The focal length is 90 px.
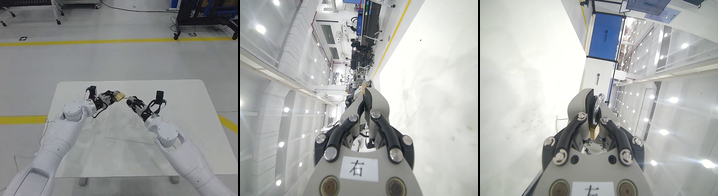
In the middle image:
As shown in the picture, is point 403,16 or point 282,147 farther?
point 282,147

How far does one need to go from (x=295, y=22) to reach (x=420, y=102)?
510.2 centimetres

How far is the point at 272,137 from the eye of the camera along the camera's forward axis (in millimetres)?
2784

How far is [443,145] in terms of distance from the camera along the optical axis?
171mm

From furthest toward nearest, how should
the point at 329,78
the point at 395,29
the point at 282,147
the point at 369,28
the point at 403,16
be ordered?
1. the point at 329,78
2. the point at 282,147
3. the point at 369,28
4. the point at 395,29
5. the point at 403,16

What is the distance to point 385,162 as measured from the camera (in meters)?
0.054

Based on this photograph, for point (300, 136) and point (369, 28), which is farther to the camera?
point (300, 136)

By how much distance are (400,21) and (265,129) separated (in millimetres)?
4523

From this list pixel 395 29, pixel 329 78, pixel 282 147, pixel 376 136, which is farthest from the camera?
pixel 329 78

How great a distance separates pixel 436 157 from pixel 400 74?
27.8 centimetres

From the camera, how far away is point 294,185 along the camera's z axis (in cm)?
332.6

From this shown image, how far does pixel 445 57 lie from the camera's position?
167 mm

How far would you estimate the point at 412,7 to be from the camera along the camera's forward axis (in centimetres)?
117.2

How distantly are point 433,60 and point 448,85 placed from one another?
7.0 centimetres

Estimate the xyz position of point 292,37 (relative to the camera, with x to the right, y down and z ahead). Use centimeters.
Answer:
(-253.5, -215.0, 329.0)

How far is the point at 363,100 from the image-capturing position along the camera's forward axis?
115 millimetres

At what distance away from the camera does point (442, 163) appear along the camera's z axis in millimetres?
170

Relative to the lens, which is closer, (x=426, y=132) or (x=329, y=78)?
(x=426, y=132)

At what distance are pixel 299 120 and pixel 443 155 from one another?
4.908 meters

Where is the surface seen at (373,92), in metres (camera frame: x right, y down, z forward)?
(0.020, -0.001, 0.111)

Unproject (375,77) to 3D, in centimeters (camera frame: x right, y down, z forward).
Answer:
(64.2, -58.9, 328.8)

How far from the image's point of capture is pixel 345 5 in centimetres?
412.9

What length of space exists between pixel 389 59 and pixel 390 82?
0.393 ft
